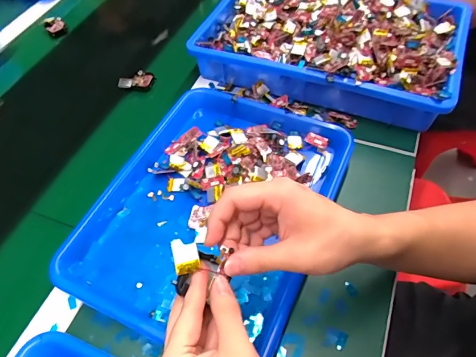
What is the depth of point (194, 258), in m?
0.279
